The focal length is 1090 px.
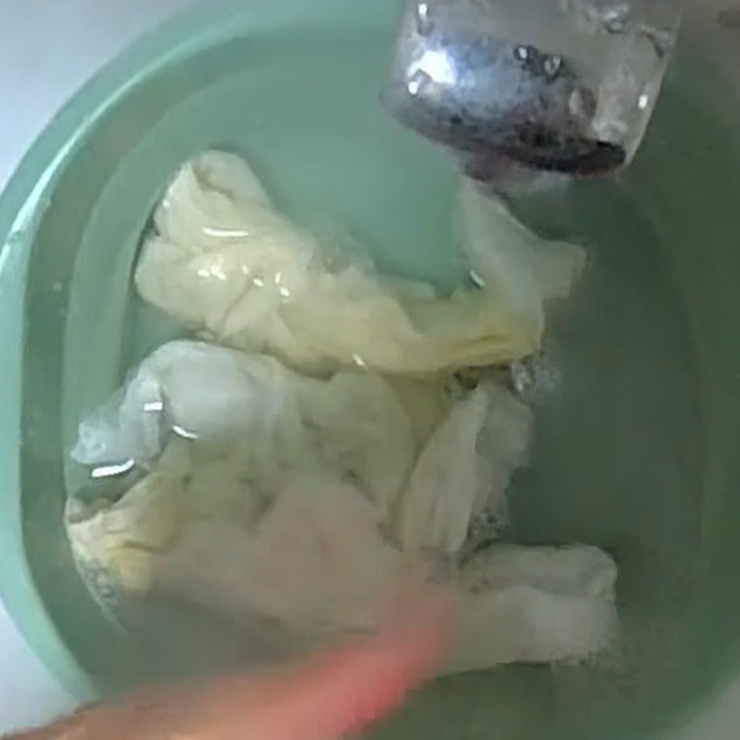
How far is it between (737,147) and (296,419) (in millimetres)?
155

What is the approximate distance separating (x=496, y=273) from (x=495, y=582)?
10.0 cm

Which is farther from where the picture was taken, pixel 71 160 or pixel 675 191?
pixel 675 191

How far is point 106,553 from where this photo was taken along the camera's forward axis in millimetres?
333

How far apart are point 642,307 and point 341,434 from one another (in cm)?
10.7

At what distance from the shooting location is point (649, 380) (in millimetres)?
360

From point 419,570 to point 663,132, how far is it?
6.10 inches

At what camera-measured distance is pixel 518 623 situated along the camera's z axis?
0.355 m

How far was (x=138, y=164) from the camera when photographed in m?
0.323

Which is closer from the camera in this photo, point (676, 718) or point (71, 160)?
point (71, 160)

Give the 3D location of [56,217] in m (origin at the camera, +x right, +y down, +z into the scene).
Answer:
(-0.086, -0.042, 0.298)

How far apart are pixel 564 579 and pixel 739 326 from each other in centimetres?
9.8

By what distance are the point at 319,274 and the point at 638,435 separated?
0.389 feet

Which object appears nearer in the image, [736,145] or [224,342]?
[736,145]

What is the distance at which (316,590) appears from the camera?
336 mm

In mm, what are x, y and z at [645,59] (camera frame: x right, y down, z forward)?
(41, -47, 164)

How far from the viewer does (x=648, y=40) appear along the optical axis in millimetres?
163

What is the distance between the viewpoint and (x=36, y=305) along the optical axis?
0.307 metres

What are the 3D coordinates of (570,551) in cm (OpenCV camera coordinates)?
(6.5, 5.9, 35.6)

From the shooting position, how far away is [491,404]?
0.353m

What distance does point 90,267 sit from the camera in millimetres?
330
